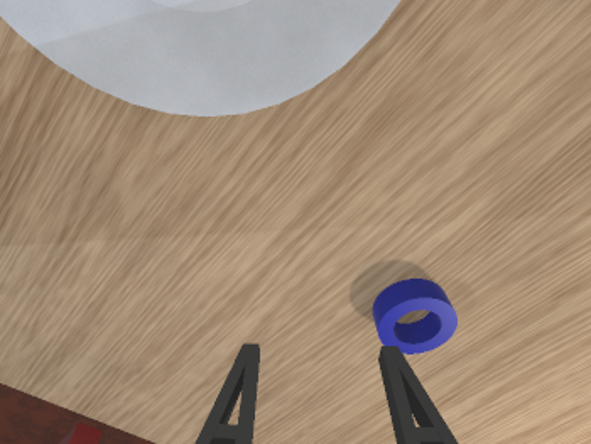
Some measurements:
Question: Give an estimate of the distance between the surface at (x=10, y=2) and the surface at (x=377, y=414). (in centimeters) Round it.
Answer: 37 cm

Question: The surface at (x=151, y=362) is how far from the camera, in centimeters? Round it.
Answer: 29 cm

Question: Measure the straight-line distance from the surface at (x=161, y=243) to the surface at (x=216, y=103). (in centimeters) Round it.
Answer: 10 cm

